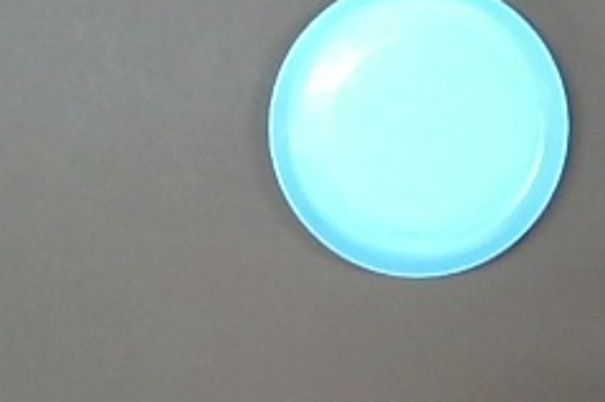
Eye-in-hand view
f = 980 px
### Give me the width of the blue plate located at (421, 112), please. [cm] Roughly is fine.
Maybe 19 cm.

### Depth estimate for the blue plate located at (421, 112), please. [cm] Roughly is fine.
Looks like 62 cm.

